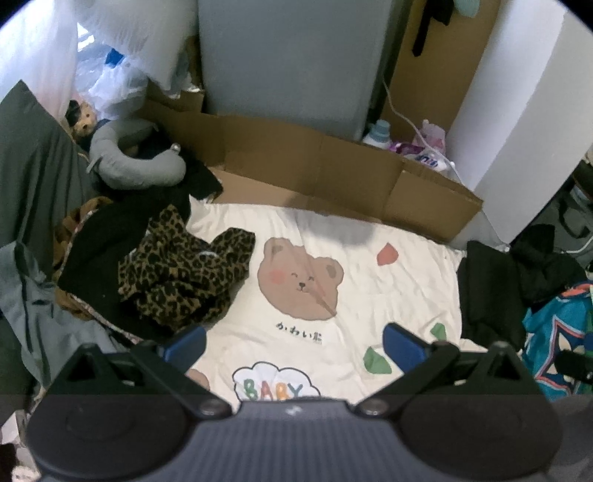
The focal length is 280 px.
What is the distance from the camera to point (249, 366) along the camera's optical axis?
524mm

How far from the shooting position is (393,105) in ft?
2.42

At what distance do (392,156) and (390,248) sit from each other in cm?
24.6

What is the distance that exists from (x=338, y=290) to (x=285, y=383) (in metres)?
0.25

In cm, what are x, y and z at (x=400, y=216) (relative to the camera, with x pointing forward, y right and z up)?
(71.6, 28.7, 12.6)

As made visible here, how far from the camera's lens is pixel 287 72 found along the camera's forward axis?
0.53m

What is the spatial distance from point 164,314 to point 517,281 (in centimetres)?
92.3

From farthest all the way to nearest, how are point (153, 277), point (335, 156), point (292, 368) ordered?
point (335, 156)
point (292, 368)
point (153, 277)

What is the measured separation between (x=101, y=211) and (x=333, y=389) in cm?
64.0

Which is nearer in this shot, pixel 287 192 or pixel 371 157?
pixel 371 157

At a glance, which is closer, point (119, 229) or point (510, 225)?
point (119, 229)

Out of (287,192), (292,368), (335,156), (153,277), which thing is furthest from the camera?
(287,192)

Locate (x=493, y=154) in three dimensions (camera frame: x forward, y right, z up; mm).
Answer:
(484, 463, 253)

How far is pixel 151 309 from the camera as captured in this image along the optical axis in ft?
1.38

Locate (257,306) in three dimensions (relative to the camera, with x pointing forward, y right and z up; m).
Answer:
(0.592, -0.090, -0.100)

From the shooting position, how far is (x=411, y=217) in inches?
27.60

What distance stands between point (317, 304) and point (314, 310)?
17mm

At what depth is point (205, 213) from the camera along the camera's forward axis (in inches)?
27.18

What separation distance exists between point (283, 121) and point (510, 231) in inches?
28.43

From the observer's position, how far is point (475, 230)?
0.66 meters

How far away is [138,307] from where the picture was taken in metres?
0.42

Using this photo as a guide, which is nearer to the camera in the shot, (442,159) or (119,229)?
(119,229)

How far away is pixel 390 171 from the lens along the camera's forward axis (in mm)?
626
